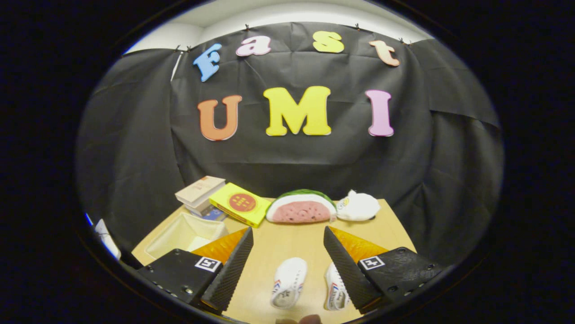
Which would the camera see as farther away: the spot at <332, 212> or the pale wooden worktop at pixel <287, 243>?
spot at <332, 212>
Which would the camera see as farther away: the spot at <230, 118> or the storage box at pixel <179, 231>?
spot at <230, 118>
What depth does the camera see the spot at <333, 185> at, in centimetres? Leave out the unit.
81.9
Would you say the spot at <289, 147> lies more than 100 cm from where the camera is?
No
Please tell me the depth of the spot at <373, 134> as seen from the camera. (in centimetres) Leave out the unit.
70.0
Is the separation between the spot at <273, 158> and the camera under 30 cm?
No
